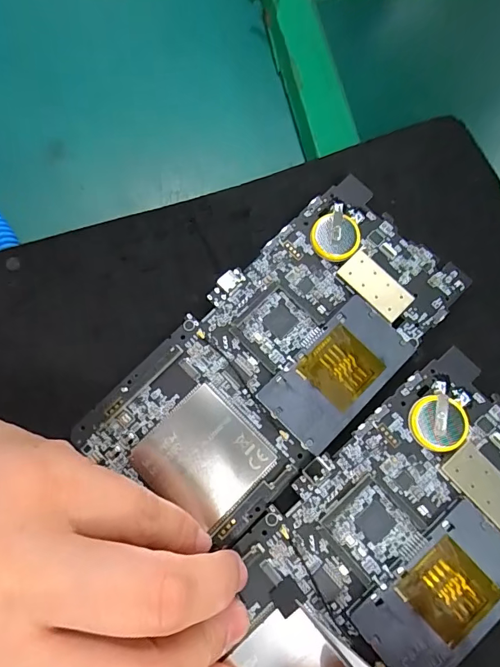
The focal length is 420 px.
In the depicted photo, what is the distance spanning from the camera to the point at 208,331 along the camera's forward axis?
0.168 meters

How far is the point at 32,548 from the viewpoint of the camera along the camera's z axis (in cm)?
9.8

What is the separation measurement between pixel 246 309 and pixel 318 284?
3.1 cm

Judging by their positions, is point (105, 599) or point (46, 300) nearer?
point (105, 599)

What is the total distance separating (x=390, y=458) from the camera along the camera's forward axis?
15.4 centimetres

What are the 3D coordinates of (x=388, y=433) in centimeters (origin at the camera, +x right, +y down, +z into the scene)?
(5.2, 3.7, 15.6)

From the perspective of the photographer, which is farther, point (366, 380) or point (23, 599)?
point (366, 380)

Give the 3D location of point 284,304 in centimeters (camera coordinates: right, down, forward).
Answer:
(1.4, -1.2, 16.9)

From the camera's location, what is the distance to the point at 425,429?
6.06 inches

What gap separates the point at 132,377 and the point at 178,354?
0.066 ft

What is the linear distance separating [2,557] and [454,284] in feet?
0.567

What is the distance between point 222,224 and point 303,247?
3.8 cm

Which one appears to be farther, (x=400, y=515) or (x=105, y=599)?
(x=400, y=515)

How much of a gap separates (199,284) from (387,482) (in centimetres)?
10.6

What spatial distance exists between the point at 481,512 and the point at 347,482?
46 mm

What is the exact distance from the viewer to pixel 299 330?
0.168 metres

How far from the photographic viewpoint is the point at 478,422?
6.08 inches

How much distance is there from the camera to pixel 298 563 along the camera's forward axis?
14.9 centimetres

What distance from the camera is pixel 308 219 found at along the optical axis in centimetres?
17.5

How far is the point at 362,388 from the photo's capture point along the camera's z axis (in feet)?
0.527

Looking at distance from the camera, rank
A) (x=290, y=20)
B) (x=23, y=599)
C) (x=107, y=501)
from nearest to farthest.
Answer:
(x=23, y=599) → (x=107, y=501) → (x=290, y=20)

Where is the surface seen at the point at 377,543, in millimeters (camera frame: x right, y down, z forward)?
(45, 74, 148)

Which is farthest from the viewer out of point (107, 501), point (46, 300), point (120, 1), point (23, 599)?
point (120, 1)
